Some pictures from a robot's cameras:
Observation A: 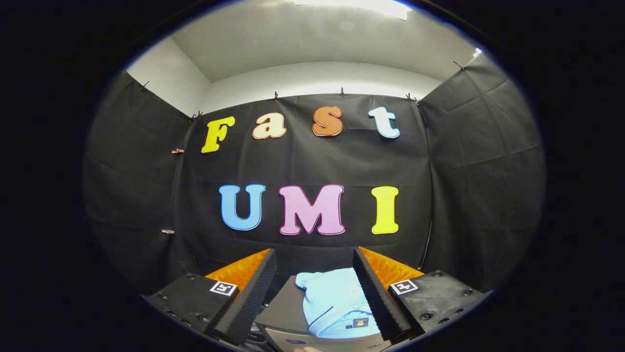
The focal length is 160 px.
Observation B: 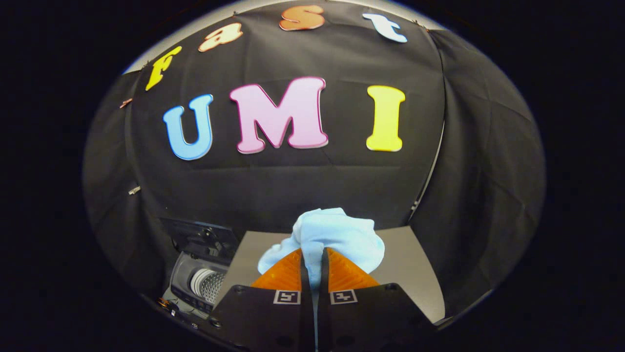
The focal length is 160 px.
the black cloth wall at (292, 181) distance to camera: 24.6 in.
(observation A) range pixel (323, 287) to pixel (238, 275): 13.7 in.
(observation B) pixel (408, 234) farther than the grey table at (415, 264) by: 2.5 in.
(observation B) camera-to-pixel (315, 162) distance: 23.2 in.
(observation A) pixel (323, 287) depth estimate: 13.0 in.
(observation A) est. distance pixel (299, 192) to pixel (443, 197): 33.2 in.
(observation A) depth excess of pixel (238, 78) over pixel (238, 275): 62.2 in.
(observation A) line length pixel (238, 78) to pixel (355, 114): 80.1 in.
